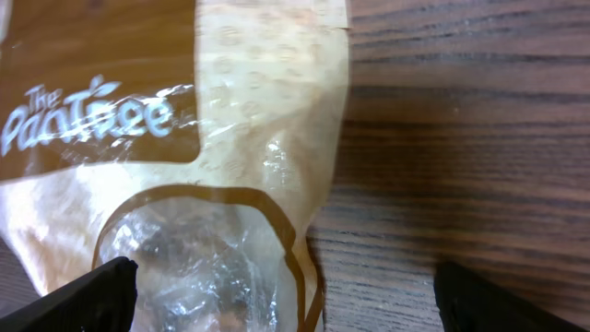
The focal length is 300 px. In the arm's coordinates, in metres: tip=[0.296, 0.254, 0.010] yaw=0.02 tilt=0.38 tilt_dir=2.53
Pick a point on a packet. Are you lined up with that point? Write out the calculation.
Packet: pixel (224, 111)
Spot straight below the gripper: (304, 252)
Error right in the image ≈ -0.024 m
Error up in the image ≈ 0.050 m
Image right, in the arm's axes = (cos(yaw), sin(yaw)) = (cos(0.02), sin(0.02)) = (1.000, 0.020)
Image up, in the arm's axes = (-sin(yaw), cos(yaw)) = (-0.020, 1.000)
Move = error right · image right + error up · image up = -0.024 · (1.000, 0.020) + 0.050 · (-0.020, 1.000) = (-0.025, 0.050) m
Goal = tip + move = (0.296, 0.254) + (-0.025, 0.050) = (0.271, 0.304) m
Distance to move = √((-0.025)² + 0.050²) = 0.056 m
Lined up (within 0.02 m)? 0.056 ≥ 0.02, so no
